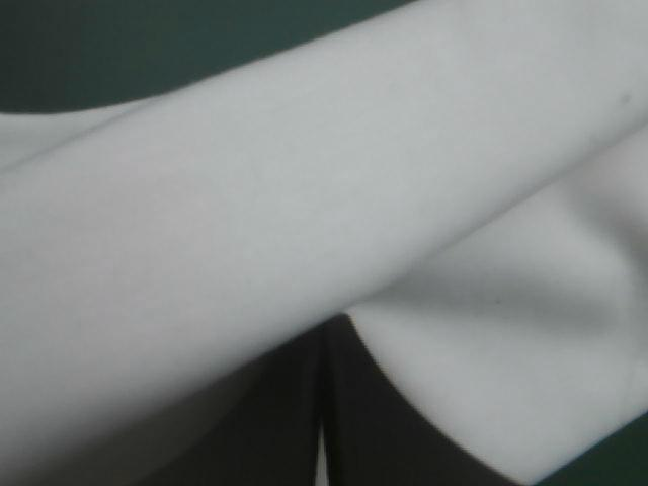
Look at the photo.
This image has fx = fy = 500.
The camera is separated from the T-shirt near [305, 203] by 3.9 in.
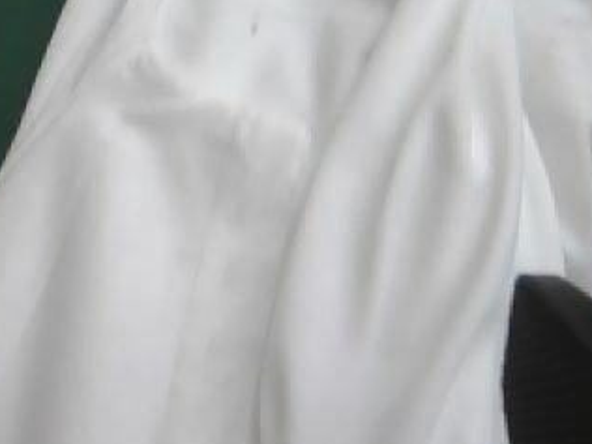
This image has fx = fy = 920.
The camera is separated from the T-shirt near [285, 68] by 11.4 in.
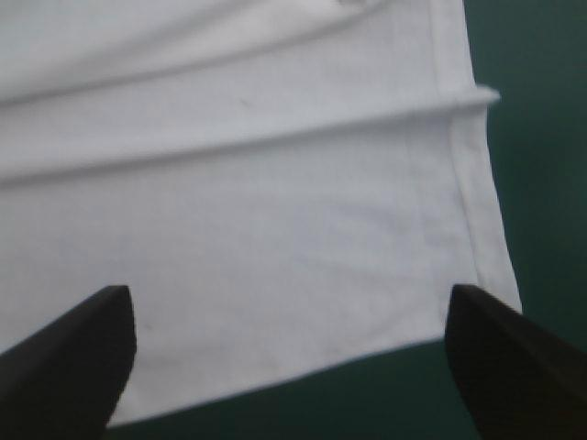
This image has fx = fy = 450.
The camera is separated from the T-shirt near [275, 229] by 10.5 in.
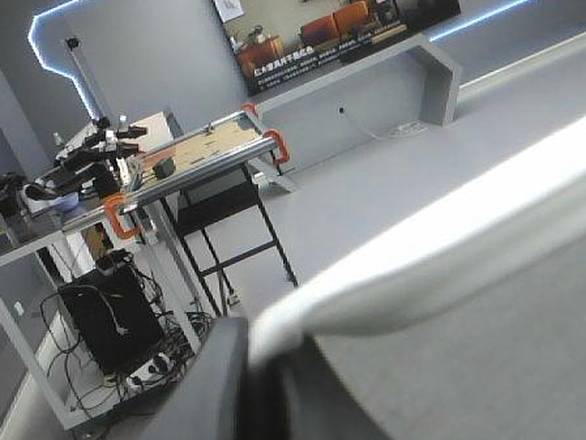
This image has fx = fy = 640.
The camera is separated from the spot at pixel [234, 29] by 194.1 in.
